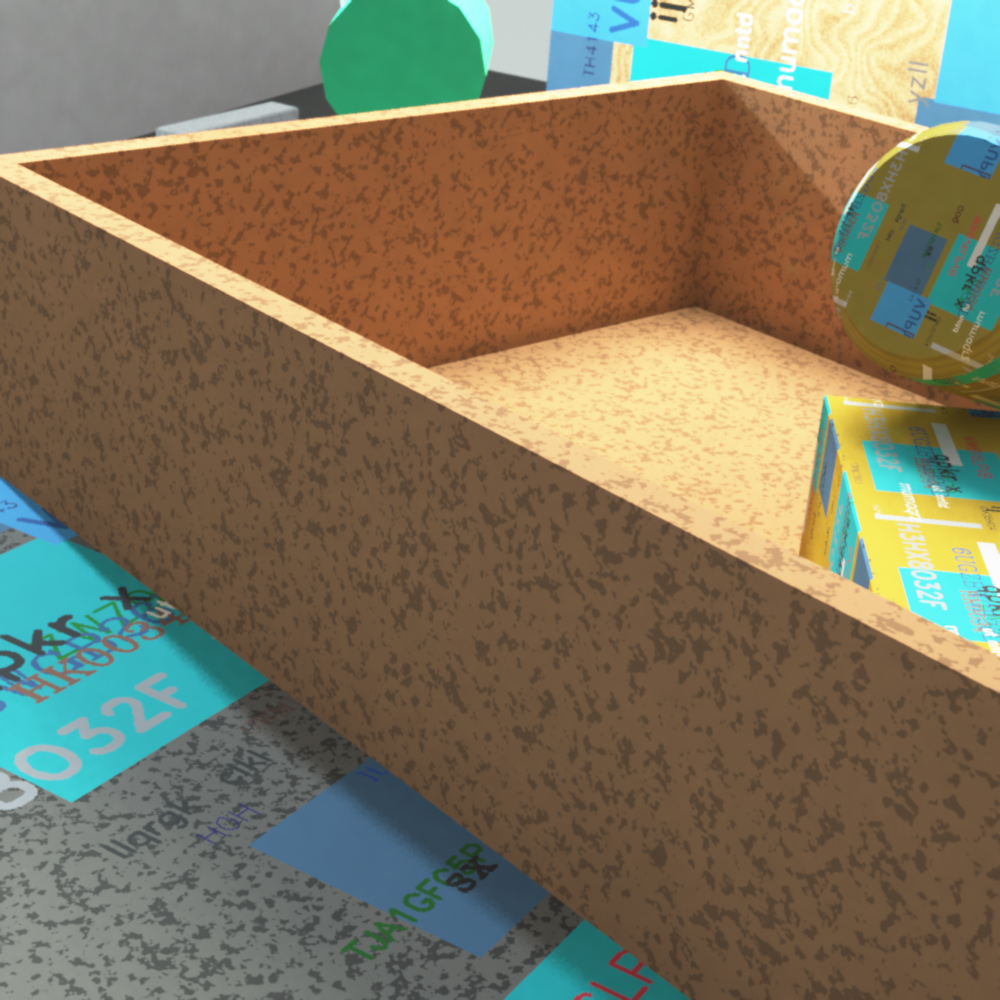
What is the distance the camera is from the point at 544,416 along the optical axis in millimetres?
770

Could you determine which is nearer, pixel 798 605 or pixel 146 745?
pixel 798 605

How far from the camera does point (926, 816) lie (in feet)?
1.207

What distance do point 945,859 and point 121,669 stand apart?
28.8 cm

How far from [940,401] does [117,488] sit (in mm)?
393

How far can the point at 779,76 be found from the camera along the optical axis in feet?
3.987

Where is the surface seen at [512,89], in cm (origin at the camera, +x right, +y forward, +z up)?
(4.0, 577.0, 132.7)

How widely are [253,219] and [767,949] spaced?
1.337ft

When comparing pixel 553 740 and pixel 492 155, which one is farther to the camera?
pixel 492 155

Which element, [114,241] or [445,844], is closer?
[445,844]

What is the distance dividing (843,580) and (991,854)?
0.065 metres

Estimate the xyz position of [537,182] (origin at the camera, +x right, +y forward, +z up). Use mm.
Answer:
(17, 815, 145)

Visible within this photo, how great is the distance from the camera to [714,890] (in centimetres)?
42.3

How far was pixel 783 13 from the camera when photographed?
1.199 meters

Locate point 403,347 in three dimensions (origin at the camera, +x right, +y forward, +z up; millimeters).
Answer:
(-43, 798, 68)

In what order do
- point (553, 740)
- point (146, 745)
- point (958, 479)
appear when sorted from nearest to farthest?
point (553, 740) → point (146, 745) → point (958, 479)

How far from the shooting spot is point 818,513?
1.978 feet

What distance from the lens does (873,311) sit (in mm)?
576

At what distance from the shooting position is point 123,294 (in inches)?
22.71

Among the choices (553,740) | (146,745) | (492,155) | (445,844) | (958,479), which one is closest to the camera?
(553,740)

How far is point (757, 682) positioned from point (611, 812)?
0.069 m

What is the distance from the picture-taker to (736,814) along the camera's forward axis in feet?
1.350

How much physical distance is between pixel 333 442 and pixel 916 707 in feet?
0.660
